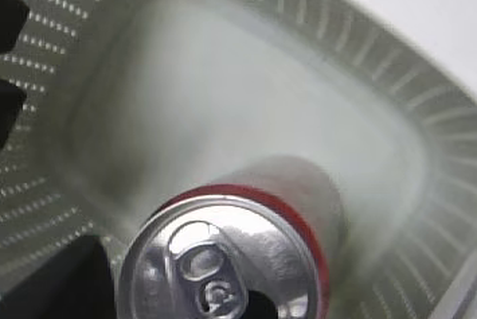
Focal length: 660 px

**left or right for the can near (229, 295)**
The answer is left.

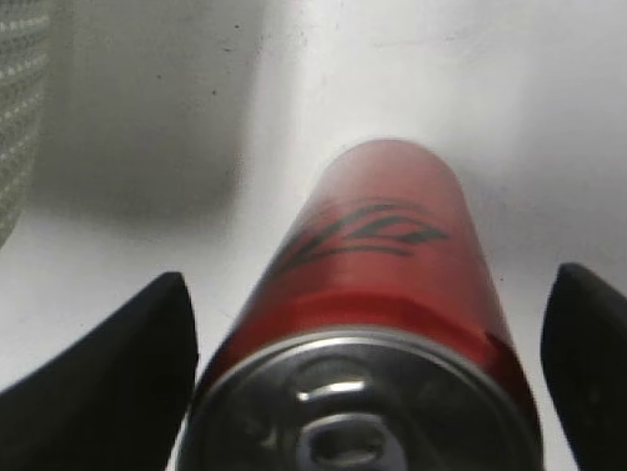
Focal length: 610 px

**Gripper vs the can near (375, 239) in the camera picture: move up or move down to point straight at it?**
Move up in the image.

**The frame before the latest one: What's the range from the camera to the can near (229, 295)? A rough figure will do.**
Its depth is about 0.17 m.

